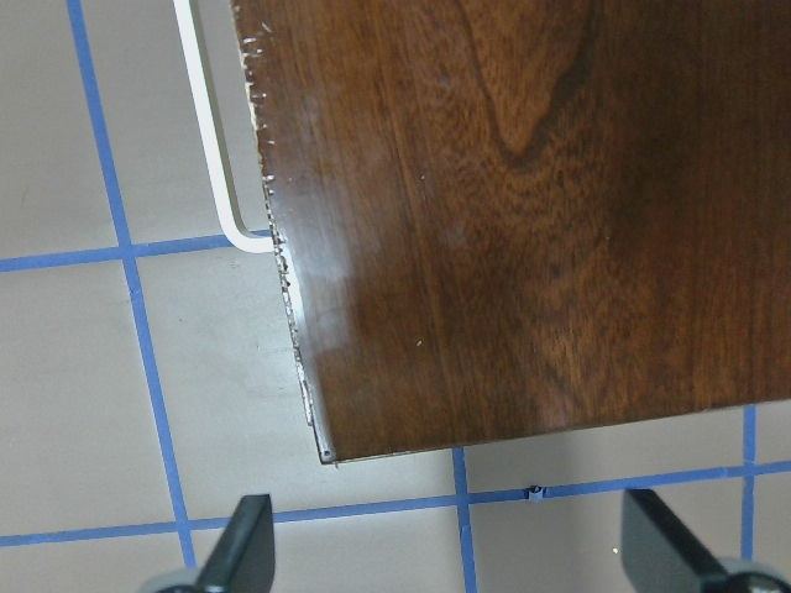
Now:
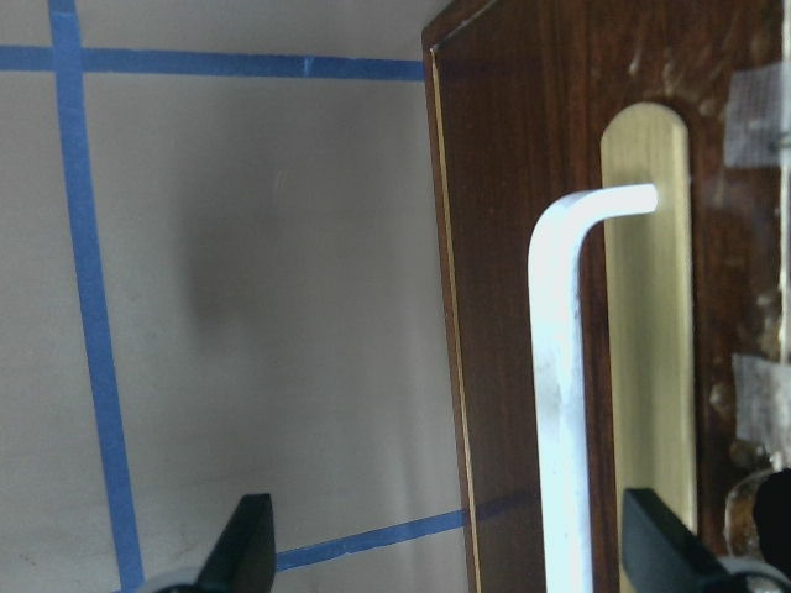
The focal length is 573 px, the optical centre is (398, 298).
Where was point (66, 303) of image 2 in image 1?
[73, 65]
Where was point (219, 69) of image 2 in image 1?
out of view
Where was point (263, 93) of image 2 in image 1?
out of view
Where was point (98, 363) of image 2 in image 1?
[93, 103]
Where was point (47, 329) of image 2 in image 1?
[65, 81]
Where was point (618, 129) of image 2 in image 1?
out of view
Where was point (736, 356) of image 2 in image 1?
out of view
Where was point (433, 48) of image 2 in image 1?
out of view
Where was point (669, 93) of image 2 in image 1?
out of view
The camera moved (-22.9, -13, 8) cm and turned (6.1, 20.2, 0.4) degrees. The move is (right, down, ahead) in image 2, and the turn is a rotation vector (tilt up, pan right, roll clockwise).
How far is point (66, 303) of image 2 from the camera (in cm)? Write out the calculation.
Same point in image 1: (73, 65)
Lens distortion: small
Without the rotation = (73, 65) rotated by (-6.1, -20.2, -0.4) degrees = (-254, 73)
Shift in x = -254 - 66 = -320 px
Pixels from centre = -254 - 398 = -652 px
Depth = (focal length × move right - pixels from centre × move ahead) / shift = (573 × (-22.9) - (-652) × 8) / (-320) = (-13121.7 - (-5216)) / (-320) = -7905.7 / (-320) = 24.7 cm
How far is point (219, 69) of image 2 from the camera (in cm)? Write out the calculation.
Same point in image 1: out of view, so can't triangulate
Estimated depth ≈ 25.7 cm
